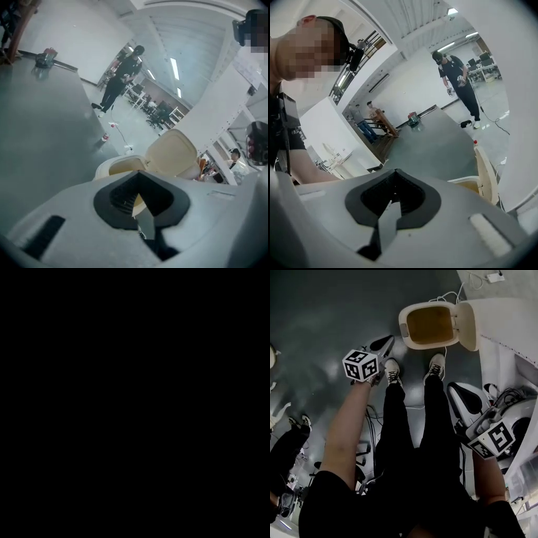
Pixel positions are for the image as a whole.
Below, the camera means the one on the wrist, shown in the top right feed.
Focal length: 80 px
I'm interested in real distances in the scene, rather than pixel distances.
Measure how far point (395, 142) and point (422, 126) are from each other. ~1.03 m
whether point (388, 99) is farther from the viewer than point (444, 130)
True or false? True
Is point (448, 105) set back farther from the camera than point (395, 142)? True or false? True
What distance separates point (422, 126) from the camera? ~2.48 m
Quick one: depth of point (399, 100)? ~3.55 m
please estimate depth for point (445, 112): ~2.23 m
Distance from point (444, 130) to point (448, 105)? ~2.44 m
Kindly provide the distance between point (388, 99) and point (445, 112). ~2.67 m
